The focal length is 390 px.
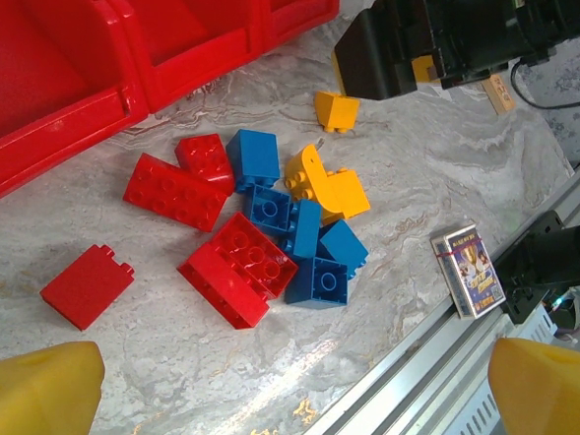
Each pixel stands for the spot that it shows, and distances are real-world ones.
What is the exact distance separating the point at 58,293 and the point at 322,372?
0.654 feet

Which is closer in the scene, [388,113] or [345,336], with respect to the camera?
[345,336]

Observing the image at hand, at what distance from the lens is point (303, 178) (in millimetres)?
320

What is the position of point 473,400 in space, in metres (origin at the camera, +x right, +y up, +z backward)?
(0.180, -0.180, -0.377)

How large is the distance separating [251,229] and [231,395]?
11.7cm

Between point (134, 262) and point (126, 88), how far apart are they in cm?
11.5

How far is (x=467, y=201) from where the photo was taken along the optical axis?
1.520ft

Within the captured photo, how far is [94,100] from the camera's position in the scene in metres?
0.236

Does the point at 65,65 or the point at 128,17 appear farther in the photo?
the point at 65,65

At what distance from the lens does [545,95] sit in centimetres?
66.8

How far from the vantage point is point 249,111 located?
1.136ft

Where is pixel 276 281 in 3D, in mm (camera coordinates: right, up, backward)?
(-10, -49, -294)

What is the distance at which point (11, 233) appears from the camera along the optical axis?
23.4 centimetres

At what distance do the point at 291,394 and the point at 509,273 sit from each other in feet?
1.014

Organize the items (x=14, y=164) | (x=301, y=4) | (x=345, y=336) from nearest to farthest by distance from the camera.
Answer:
(x=14, y=164), (x=345, y=336), (x=301, y=4)

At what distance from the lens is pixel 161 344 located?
0.843ft

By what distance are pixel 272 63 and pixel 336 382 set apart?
11.66 inches

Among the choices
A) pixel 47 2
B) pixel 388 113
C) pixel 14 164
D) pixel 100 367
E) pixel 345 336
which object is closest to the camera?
pixel 100 367

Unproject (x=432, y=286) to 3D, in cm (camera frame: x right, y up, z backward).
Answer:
(14.6, -7.1, -39.5)

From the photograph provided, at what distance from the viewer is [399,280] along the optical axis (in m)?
0.375

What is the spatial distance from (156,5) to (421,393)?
416 mm

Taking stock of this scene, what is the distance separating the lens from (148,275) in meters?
0.265

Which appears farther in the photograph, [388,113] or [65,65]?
[388,113]
